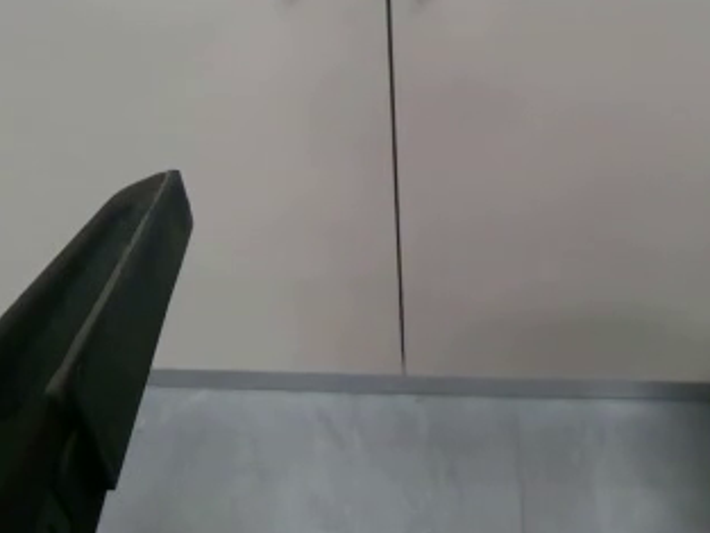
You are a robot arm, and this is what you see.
The estimated depth of the point at (561, 323) from the camera is 58.9 centimeters.
From where the picture was taken, the point at (665, 80) is about 42.2 centimeters away.
Seen from the camera, the point at (538, 41) lies at a depth of 41.1 centimeters.
The point at (463, 427) sits 72.8 centimeters from the camera.
distance from the point at (14, 137) to the point at (248, 373) is roughly 34.9 centimeters
The camera is separated from the point at (248, 373) by 77.1 centimeters.
From the point at (692, 164) to the point at (538, 41) it is 14.0 centimeters.
From the viewpoint of this photo, the point at (692, 164) is 46.3 centimeters away.
